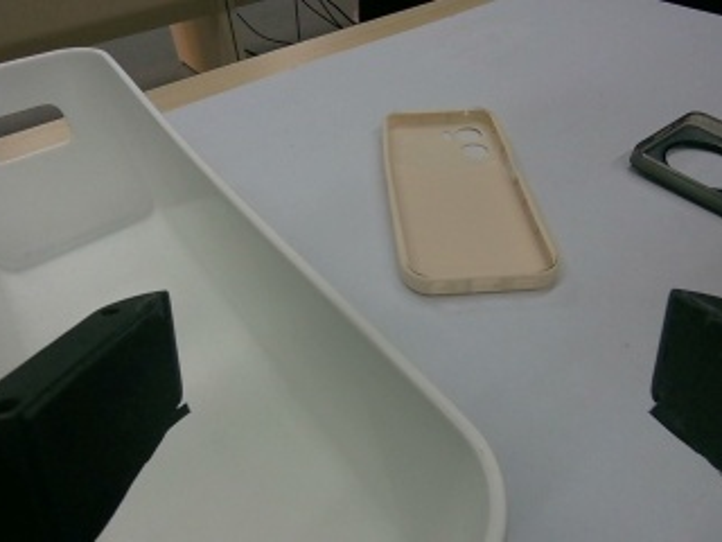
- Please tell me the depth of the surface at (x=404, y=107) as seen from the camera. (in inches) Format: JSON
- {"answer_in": 15.0}
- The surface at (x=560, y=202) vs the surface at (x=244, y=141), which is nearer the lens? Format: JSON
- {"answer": "surface at (x=560, y=202)"}
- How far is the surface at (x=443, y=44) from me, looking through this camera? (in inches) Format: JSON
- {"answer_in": 18.4}
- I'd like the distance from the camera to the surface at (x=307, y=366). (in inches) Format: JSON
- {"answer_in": 6.7}
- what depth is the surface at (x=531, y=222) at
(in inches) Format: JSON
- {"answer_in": 10.9}
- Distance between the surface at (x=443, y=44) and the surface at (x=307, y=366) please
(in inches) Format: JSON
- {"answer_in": 15.8}
